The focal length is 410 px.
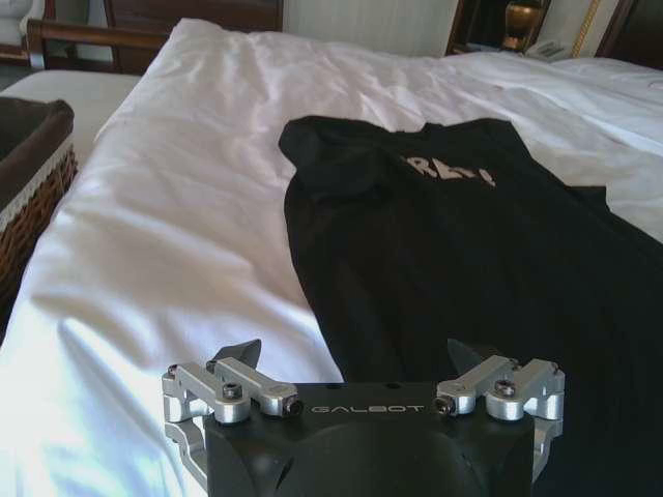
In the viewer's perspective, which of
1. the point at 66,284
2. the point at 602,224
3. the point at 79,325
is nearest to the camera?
the point at 79,325

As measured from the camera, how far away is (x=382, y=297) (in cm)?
34.8

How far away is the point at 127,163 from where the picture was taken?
1.361ft

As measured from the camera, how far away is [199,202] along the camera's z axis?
0.415 m

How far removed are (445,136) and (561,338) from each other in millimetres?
472

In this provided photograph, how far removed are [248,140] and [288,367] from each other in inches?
16.93

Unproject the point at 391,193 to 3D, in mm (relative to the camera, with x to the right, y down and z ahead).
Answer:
(69, -73, 488)

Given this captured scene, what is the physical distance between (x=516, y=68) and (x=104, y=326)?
1.514 m

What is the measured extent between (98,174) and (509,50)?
2734mm

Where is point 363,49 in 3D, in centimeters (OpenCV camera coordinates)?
(11.6, -79.8, 158.2)

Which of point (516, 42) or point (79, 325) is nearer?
point (79, 325)

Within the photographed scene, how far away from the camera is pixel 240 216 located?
42.5cm

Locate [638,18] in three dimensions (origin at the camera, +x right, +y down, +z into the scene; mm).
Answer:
(1462, -1131, 1946)

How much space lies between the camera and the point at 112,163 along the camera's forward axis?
412 millimetres

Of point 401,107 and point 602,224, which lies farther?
point 401,107

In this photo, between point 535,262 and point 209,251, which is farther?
point 535,262

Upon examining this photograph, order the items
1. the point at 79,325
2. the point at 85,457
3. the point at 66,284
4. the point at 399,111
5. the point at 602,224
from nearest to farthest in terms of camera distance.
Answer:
the point at 85,457, the point at 79,325, the point at 66,284, the point at 602,224, the point at 399,111

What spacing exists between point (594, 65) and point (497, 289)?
191.2 cm

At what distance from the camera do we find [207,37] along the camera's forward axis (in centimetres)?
126.7

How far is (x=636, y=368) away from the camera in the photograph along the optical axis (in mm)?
355

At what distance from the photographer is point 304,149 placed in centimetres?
55.8

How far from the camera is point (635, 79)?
157.7 cm

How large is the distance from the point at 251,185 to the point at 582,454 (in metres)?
0.412
